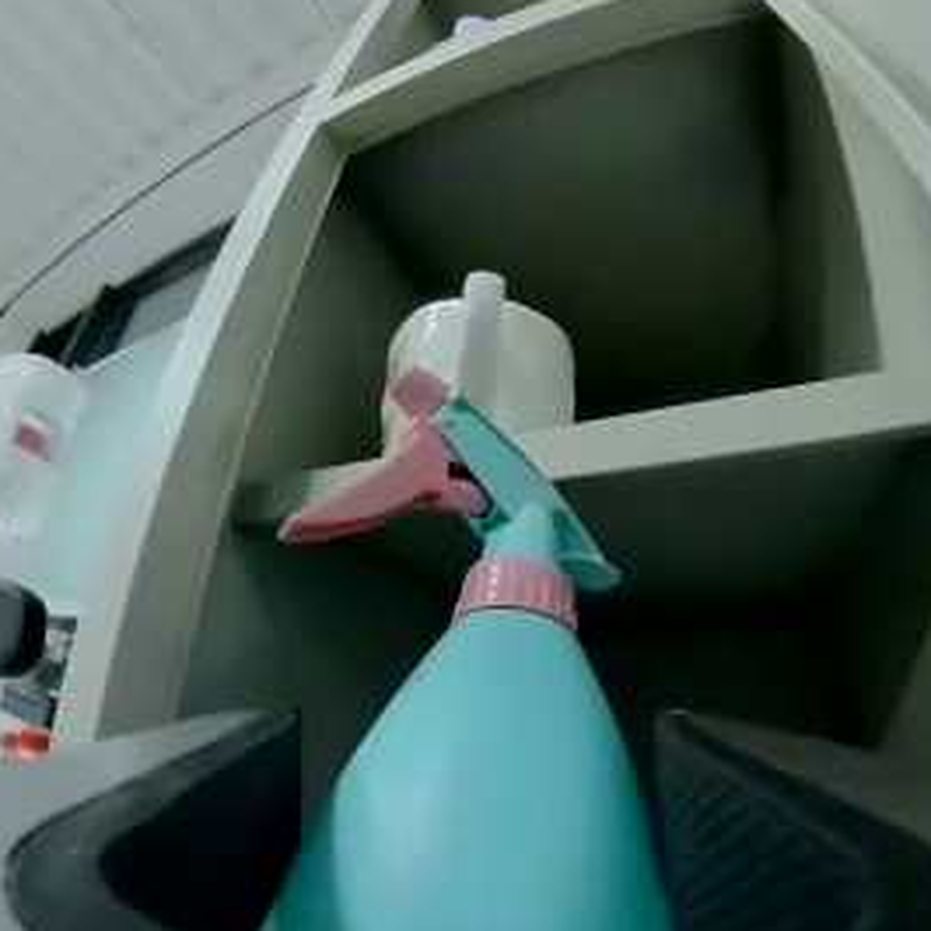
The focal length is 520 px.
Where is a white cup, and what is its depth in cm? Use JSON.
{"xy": [488, 348], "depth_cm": 19.5}
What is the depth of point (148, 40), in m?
1.756
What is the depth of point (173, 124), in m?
2.158
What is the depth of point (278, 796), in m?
0.077
